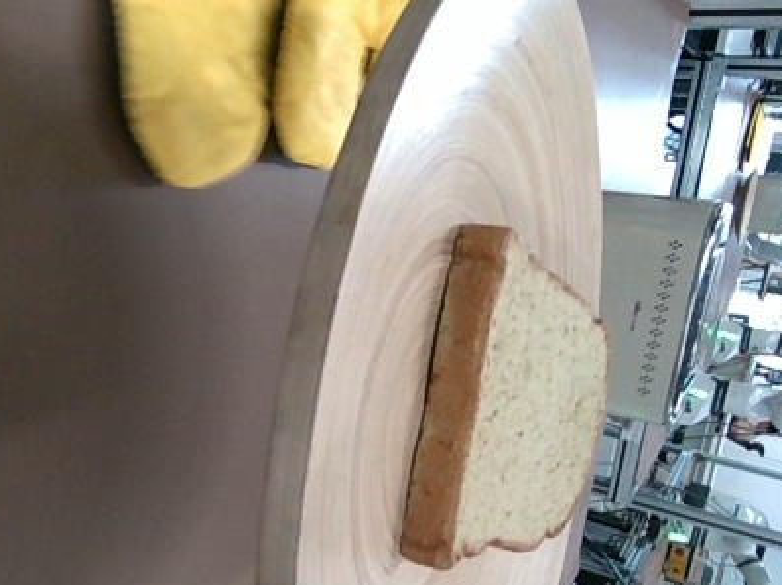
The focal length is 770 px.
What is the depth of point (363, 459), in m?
0.206
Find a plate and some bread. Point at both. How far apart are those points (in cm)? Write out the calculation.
Plate: pixel (481, 162), depth ~ 23.6 cm
Bread: pixel (513, 396), depth ~ 25.8 cm
Offset across the image ~ 7.4 cm
Depth offset = 25.8 - 23.6 = 2.2 cm
Straight-line distance = sqrt(offset across the image**2 + depth offset**2) = sqrt(7.4**2 + 2.2**2) = 7.7 cm
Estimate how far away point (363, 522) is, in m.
0.212
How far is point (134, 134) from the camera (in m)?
0.322
